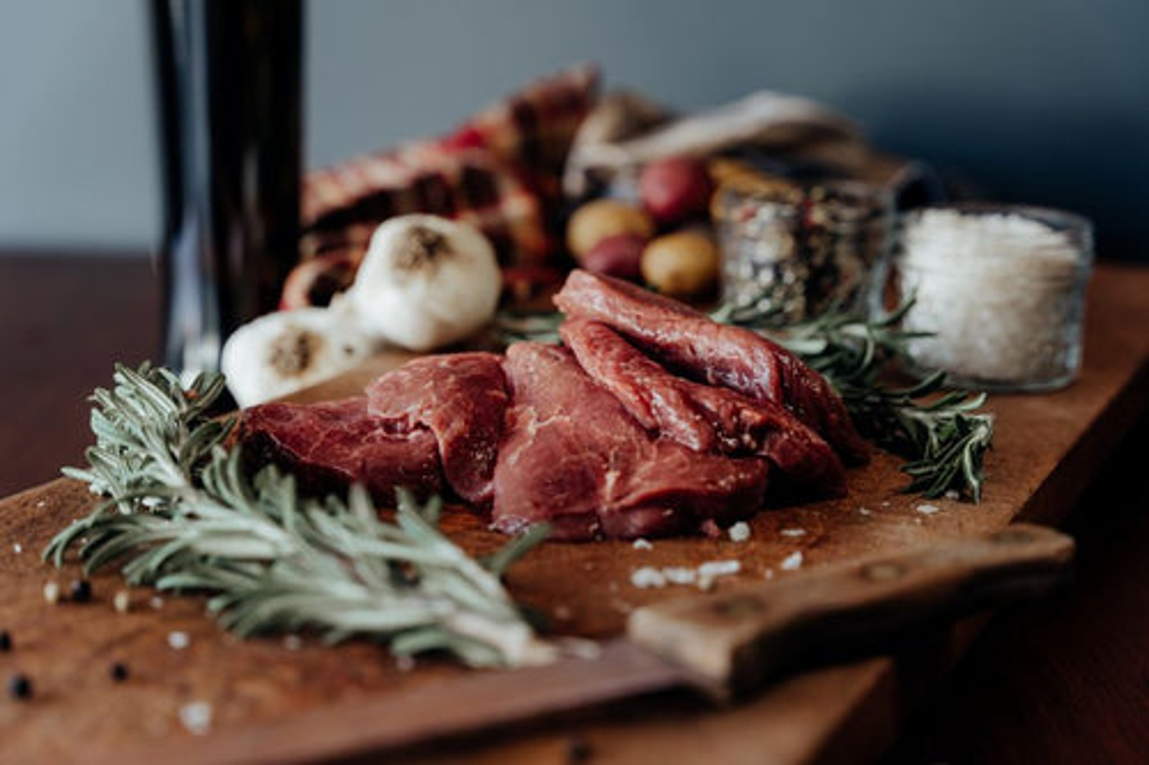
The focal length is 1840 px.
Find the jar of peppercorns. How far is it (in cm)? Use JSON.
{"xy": [800, 246], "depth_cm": 74.4}
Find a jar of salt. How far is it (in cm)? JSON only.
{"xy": [996, 292], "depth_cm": 67.7}
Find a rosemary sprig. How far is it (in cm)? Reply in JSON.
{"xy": [279, 536], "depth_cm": 50.7}
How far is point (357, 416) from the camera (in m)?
0.59
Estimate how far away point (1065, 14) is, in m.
1.00
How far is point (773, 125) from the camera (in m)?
0.94
